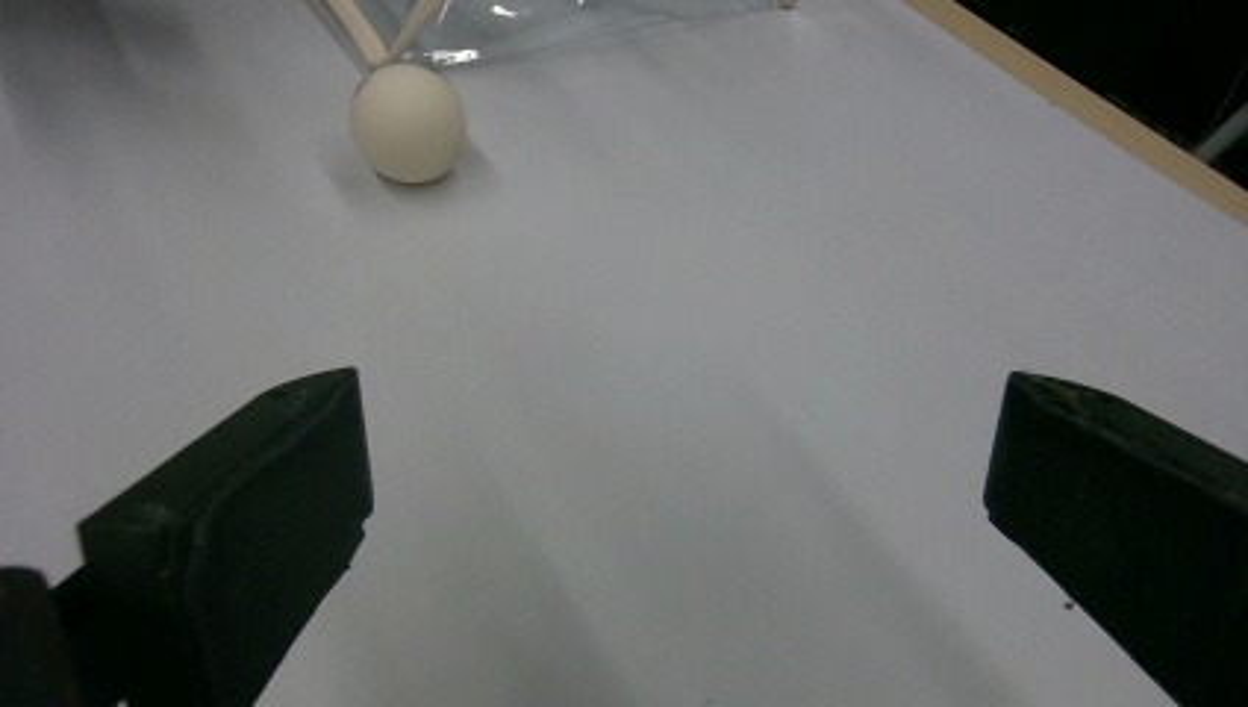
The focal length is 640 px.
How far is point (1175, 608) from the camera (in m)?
0.07
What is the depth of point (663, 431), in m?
0.19
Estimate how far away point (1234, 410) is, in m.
0.24
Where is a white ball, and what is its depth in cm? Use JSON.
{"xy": [410, 125], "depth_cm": 21.1}
